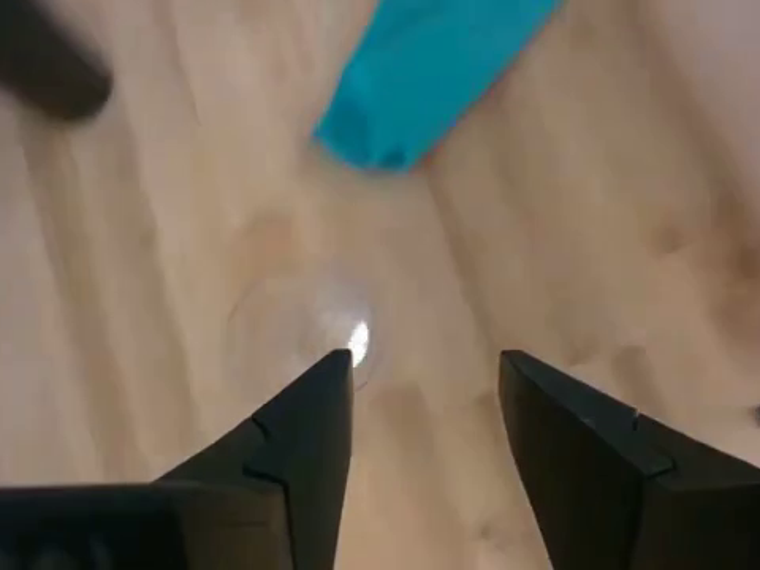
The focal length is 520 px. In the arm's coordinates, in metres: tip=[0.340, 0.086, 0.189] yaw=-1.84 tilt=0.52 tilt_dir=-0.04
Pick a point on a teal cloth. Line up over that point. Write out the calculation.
Teal cloth: at (440, 46)
Where the gripper would land: (452, 364)
Gap right in the image ≈ -0.004 m
Gap up in the image ≈ 0.190 m
Image right, in the arm's axes = (cos(yaw), sin(yaw)) = (cos(-1.84), sin(-1.84)) = (-0.266, -0.964)
Image up, in the arm's axes = (-sin(yaw), cos(yaw)) = (0.964, -0.266)
Move = gap right × image right + gap up × image up = -0.004 × (-0.266, -0.964) + 0.190 × (0.964, -0.266) = (0.184, -0.047) m
New position = tip + move = (0.340, 0.086) + (0.184, -0.047) = (0.524, 0.039) m
Length of the move = √(0.184² + (-0.047)²) = 0.190 m
Lined up already (within 0.02 m)? 0.190 ≥ 0.02, so no
